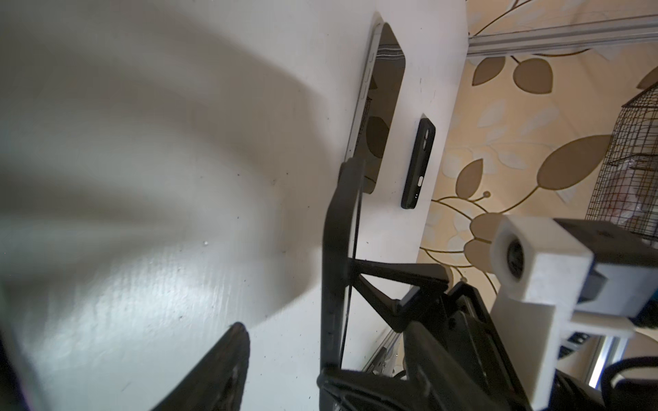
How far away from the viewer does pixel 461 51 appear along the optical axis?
533mm

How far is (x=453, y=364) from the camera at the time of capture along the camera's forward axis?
69 millimetres

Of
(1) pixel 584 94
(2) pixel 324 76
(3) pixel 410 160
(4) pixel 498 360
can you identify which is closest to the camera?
(4) pixel 498 360

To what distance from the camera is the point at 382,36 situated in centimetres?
20.8

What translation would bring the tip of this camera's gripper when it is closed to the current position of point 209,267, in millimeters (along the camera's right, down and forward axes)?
(-65, -19, 33)

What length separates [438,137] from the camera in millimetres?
538

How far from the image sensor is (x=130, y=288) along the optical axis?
0.324 feet

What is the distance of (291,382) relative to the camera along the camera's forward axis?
0.229 meters

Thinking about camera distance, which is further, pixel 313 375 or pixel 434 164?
pixel 434 164

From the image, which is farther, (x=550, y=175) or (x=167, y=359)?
(x=550, y=175)

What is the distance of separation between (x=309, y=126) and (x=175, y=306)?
13.1 cm

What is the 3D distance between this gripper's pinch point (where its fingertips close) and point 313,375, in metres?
0.218

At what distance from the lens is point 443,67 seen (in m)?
0.434

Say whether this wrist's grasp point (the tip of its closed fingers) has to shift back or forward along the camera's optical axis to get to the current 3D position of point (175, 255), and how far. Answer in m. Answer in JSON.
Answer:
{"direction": "forward", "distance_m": 0.017}

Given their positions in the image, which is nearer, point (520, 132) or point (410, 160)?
point (410, 160)

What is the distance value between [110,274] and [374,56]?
0.231m

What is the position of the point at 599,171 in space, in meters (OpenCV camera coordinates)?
(0.603, -0.072, 0.509)

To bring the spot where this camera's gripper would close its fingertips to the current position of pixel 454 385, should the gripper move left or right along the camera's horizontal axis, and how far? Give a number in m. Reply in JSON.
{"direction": "right", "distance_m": 0.035}

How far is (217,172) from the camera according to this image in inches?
4.69

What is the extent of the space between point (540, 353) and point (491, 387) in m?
0.028

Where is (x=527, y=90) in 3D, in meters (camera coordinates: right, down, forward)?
(0.502, -0.272, 0.579)

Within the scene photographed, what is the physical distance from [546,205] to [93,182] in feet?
2.550

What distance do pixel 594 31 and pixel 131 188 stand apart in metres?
0.846

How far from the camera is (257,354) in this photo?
176 millimetres

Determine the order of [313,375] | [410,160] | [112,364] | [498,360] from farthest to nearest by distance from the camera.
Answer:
[410,160], [313,375], [498,360], [112,364]

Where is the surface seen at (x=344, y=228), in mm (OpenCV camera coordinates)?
(6, 8, 83)
